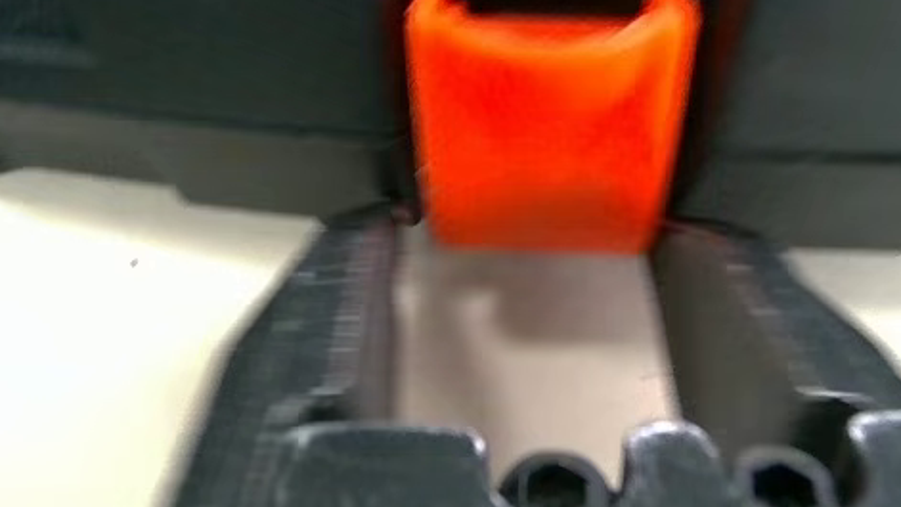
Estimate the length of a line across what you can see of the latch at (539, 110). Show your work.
True size ≈ 2.9 cm
Edge pixels: (411, 110), (683, 112)
Size in the image = sqrt((683 - 411)^2 + (112 - 110)^2) = 272 px
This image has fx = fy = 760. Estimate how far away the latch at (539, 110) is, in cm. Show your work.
Distance = focal length * true size / size in the image = 760 * 2.9 / 272 = 8.1 cm
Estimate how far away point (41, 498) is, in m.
0.103
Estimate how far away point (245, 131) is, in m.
0.092
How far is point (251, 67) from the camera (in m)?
0.084
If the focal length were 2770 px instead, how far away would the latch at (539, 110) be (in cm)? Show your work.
Distance = focal length * true size / size in the image = 2770 * 2.9 / 272 = 29.5 cm
